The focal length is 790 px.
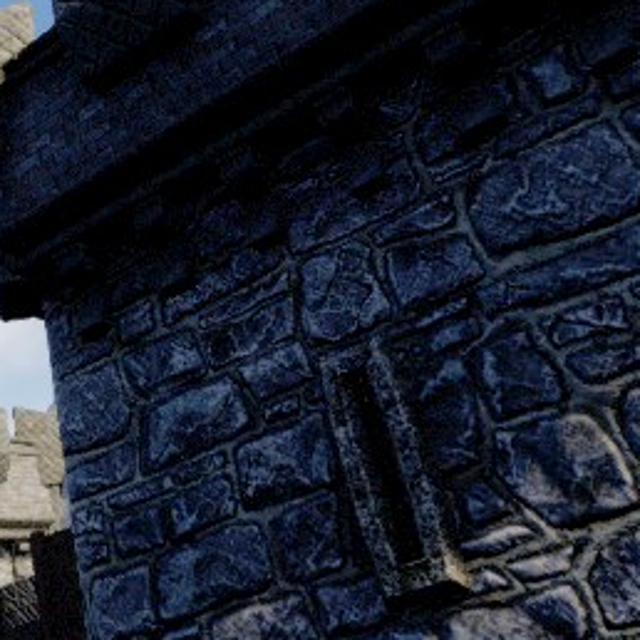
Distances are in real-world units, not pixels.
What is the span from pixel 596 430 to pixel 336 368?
192 centimetres

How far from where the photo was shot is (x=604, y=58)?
5736 millimetres

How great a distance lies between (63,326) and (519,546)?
15.8 feet

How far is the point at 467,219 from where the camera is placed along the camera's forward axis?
615 cm

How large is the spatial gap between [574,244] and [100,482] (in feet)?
14.9

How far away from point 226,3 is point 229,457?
4089mm

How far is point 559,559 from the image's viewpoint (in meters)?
5.36

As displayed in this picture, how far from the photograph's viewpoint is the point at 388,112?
21.9 ft

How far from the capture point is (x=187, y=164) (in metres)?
7.01

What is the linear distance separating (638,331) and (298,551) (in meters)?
2.94

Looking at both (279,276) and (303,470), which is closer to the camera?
(303,470)

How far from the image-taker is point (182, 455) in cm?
687

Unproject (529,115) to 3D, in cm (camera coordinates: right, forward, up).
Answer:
(156, 610, 157)

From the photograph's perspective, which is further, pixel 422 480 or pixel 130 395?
pixel 130 395

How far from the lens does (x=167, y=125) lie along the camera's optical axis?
7.06 m

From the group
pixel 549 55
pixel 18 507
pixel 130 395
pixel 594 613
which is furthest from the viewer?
pixel 18 507

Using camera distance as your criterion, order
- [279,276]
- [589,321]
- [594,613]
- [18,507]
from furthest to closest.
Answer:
[18,507], [279,276], [589,321], [594,613]

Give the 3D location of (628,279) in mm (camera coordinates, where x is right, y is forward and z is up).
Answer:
(2059, 5532, 294)

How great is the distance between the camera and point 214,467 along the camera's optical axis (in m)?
6.69

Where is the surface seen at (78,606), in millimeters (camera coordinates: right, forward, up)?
(-3153, 10181, -3661)

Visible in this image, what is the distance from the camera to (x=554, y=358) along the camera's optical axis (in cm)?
564

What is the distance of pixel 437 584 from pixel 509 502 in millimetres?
742

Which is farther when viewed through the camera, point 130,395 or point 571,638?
point 130,395
